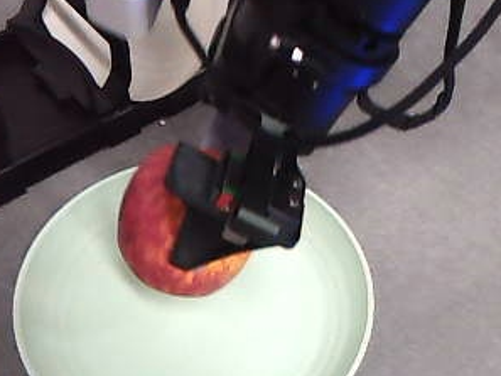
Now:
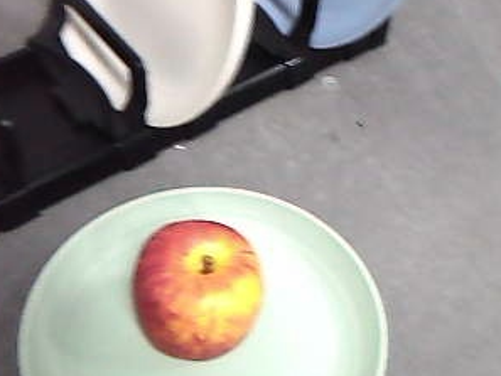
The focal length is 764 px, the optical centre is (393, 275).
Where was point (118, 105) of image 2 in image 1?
[99, 81]
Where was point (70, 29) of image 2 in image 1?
[50, 9]
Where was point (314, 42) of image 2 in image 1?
hidden
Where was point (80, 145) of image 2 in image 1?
[63, 123]
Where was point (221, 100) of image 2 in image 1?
[202, 73]
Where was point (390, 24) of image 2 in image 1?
out of view
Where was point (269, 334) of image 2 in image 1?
[258, 299]
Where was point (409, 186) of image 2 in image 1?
[389, 154]
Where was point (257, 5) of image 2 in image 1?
out of view
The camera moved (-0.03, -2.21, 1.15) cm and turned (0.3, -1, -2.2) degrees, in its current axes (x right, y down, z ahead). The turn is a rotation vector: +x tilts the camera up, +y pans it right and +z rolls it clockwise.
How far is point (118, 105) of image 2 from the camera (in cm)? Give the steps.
In image 1: (99, 81)
Lens distortion: small
With the camera's turn undone = (99, 81) rotated by (-0.3, 1, 2.2) degrees = (122, 76)
Parallax in y = 76 − 105 = -29 px
Pixels from centre = 76 − 275 = -199 px
Depth = (focal length × move down − pixels from centre × move ahead) ÷ parallax = (764 × (-2.21) − (-199) × 1.15) ÷ (-29) = (-1688.44 − (-228.85)) ÷ (-29) = -1459.59 ÷ (-29) = 50.3 cm
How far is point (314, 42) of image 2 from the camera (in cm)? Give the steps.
In image 1: hidden, so can't triangulate
Depth ≈ 56.1 cm
